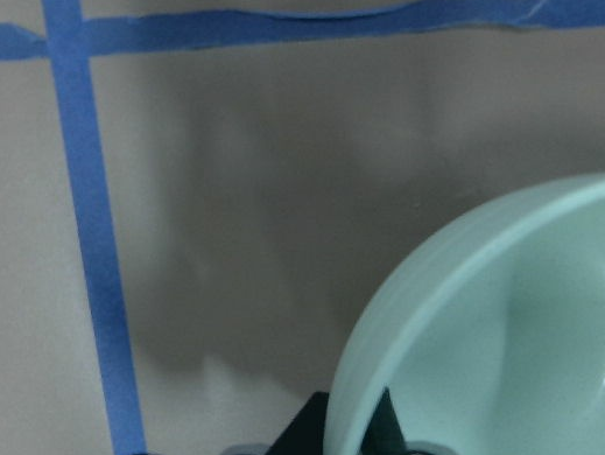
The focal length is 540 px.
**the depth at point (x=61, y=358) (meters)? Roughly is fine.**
I'd estimate 0.16 meters.

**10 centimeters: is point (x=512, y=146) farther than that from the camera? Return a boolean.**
true

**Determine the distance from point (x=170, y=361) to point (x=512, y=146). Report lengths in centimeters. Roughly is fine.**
I'd say 12 centimeters.

